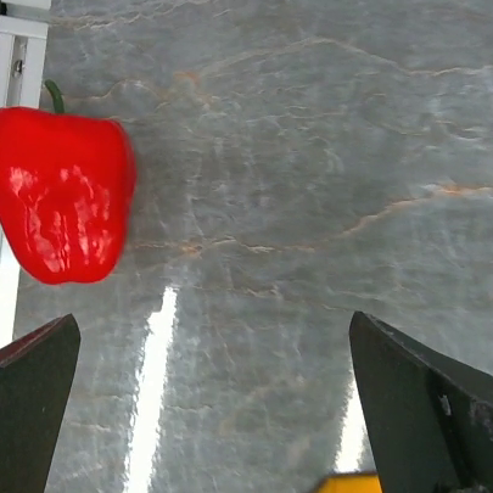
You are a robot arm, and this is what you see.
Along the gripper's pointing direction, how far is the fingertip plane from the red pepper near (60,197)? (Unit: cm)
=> Estimated 8.9 cm.
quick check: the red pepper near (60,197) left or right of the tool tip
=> Easy: left.
